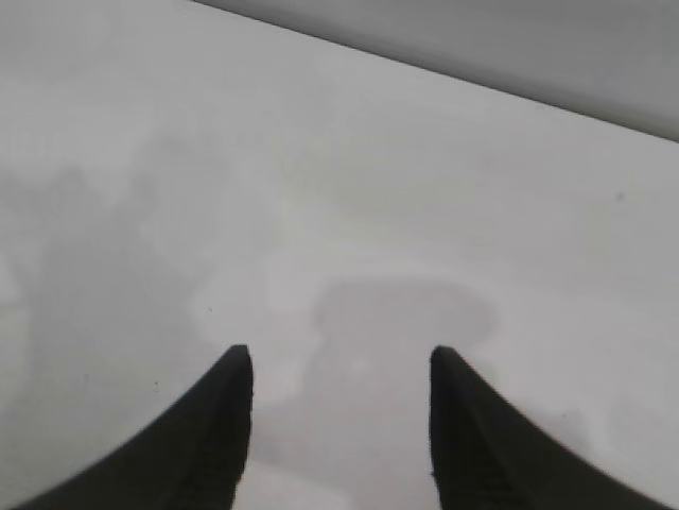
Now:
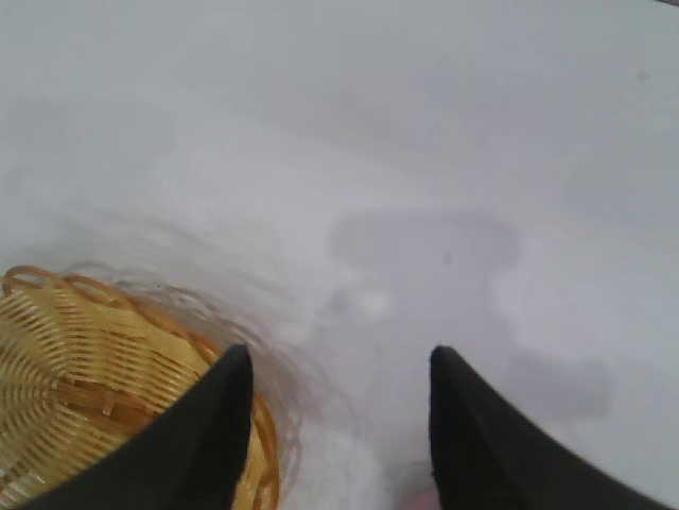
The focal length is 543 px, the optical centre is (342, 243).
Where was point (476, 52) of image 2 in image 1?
[469, 167]
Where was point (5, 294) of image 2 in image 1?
out of view
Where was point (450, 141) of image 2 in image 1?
[445, 248]
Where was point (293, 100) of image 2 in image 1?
[298, 204]
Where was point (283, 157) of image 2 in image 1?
[287, 257]
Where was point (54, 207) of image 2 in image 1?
[58, 300]
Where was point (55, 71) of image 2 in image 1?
[70, 169]
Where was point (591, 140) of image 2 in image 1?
[577, 252]
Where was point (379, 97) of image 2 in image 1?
[379, 204]
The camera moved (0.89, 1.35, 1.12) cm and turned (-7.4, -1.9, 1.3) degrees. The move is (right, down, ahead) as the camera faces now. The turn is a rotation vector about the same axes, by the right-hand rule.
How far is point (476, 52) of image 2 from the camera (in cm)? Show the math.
Match in image 1: (469, 167)
Lens distortion: small
Corrected for the turn = (469, 167) rotated by (7.4, 1.9, -1.3) degrees = (489, 90)
Shift in y = 90 - 52 = 38 px
Pixels from centre = 90 - 243 = -153 px
Depth = (focal length · move down - pixels from centre · move ahead) / shift = (543 · 1.35 - (-153) · 1.12) / 38 = (733.05 - (-171.36)) / 38 = 904.41 / 38 = 23.8 cm
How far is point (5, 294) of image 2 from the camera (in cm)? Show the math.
Match in image 1: out of view, so can't triangulate
Estimated depth ≈ 23.6 cm
